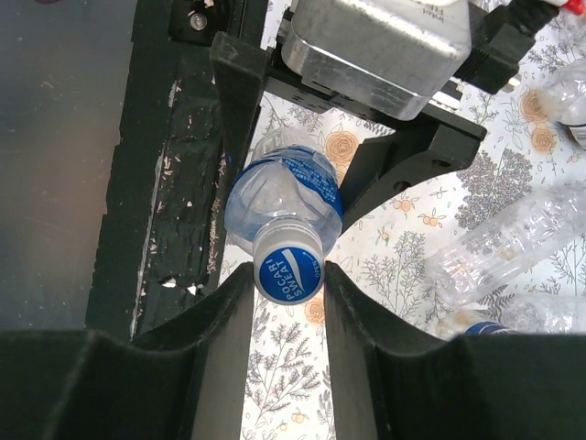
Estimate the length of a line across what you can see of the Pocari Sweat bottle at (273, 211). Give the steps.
True span: about 6.3 cm
Endpoints: (229, 196), (339, 234)
Span in the image = sqrt((339 - 229)^2 + (234 - 196)^2) = 116 px
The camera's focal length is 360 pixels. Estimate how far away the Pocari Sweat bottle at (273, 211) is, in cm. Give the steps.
Distance = focal length * true span / span in the image = 360 * 6.3 / 116 = 19.6 cm
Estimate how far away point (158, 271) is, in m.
0.406
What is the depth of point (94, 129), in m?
0.413
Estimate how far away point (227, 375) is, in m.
0.072
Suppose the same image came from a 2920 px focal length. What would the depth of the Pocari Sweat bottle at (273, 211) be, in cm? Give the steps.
Distance = focal length * true span / span in the image = 2920 * 6.3 / 116 = 158.6 cm
